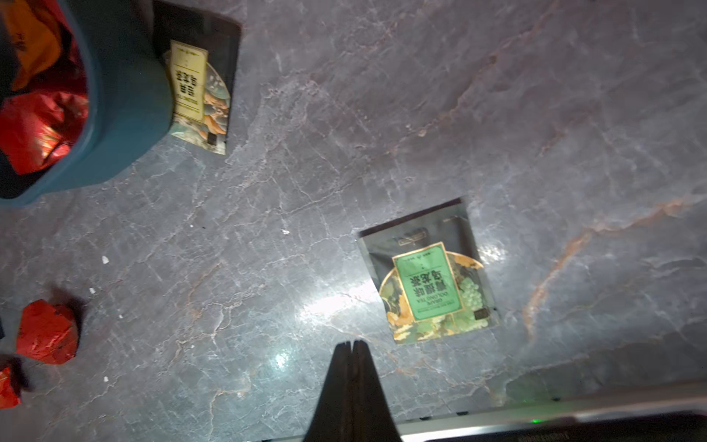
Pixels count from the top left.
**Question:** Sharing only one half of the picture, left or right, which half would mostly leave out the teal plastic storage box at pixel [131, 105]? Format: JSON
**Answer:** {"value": "right"}

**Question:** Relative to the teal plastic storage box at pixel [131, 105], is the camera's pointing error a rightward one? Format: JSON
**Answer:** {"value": "yes"}

